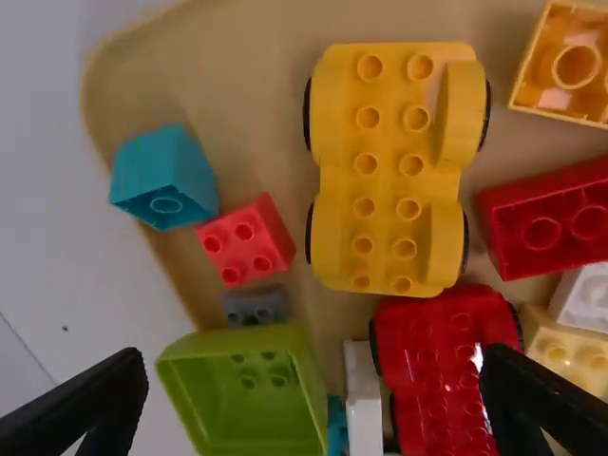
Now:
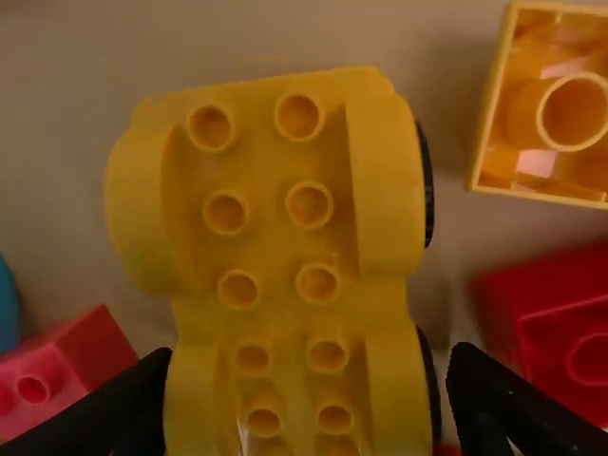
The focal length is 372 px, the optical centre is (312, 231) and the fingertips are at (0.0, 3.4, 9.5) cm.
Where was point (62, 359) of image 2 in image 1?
[258, 216]
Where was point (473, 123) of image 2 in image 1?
[516, 69]
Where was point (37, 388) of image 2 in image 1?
[246, 231]
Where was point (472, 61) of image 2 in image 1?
[519, 30]
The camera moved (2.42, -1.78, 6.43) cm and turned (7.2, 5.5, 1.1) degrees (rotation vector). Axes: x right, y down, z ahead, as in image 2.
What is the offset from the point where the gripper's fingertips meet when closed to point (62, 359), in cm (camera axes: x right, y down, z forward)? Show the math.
Match in image 1: (258, 216)
Lens distortion: small
Without the rotation = (258, 216) rotated by (-7.2, -5.5, -1.1) degrees = (221, 264)
Disparity in x = 221 - 62 = 159 px
Pixels from centre = 221 - 312 = -91 px
Depth = (focal length · move right - pixels from centre · move ahead) / disparity = (372 · 2.42 - (-91) · 6.43) / 159 = (900.24 - (-585.13)) / 159 = 1485.37 / 159 = 9.3 cm
Right of the camera = (x - centre x) · depth / focal length = (62 - 312) · 9.3 / 372 = -6.2 cm
Down from the camera = (y - centre y) · depth / focal length = (359 - 231) · 9.3 / 372 = 3.2 cm
Offset = (right, down, depth) - fingertips = (-6.2, 3.2, 9.3) - (0.0, 3.4, 9.5) = (-6.2, -0.2, -0.2) cm
If I closed now, would that point be between the fingertips? no
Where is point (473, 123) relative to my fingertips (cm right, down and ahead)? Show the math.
Match in image 1: (516, 69)
Lens distortion: small, but the parallax is too slight for a reliable depth
Depth by eye ≈ 8.7 cm
Right of the camera = (x - centre x) · depth / focal length = (473 - 312) · 8.7 / 372 = 3.8 cm
Down from the camera = (y - centre y) · depth / focal length = (123 - 231) · 8.7 / 372 = -2.5 cm
Offset = (right, down, depth) - fingertips = (3.8, -2.5, 8.7) - (0.0, 3.4, 9.5) = (3.8, -5.9, -0.8) cm
If I closed now, would that point be between the fingertips? no
